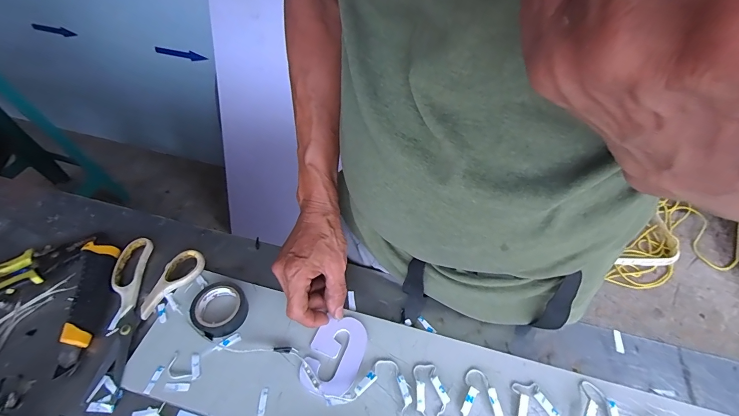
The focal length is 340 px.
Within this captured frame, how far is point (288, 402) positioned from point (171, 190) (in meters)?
1.42

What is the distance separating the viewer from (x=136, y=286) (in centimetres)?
40.9

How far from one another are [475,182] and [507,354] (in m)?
0.25

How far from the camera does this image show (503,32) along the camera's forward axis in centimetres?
16.6

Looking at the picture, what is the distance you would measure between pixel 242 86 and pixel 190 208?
0.63 meters

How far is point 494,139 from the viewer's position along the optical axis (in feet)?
0.75

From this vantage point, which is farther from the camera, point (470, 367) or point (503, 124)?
point (470, 367)

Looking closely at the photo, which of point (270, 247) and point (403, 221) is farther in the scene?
point (270, 247)

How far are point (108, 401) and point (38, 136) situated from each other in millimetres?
1484

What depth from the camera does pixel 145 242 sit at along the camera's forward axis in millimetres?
444

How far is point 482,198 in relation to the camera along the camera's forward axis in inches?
8.89

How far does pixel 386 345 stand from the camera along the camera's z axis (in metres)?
0.38

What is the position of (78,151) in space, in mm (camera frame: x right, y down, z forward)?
(-1181, -230, 1394)

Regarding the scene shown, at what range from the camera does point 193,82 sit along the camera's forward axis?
1.53 meters

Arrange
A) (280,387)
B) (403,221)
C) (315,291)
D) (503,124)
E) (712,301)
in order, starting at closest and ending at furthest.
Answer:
(503,124), (403,221), (280,387), (315,291), (712,301)

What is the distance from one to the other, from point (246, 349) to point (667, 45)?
40.5 cm

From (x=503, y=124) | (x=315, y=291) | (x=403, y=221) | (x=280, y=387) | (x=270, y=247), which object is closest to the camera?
(x=503, y=124)

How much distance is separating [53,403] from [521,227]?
467mm

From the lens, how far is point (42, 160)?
135.2 centimetres

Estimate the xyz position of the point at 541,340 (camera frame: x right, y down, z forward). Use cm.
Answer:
(19.8, 15.2, 39.3)

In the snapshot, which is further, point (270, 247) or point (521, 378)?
point (270, 247)

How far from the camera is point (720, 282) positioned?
1.30 metres

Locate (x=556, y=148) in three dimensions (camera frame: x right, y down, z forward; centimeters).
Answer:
(12.3, -3.9, 22.6)
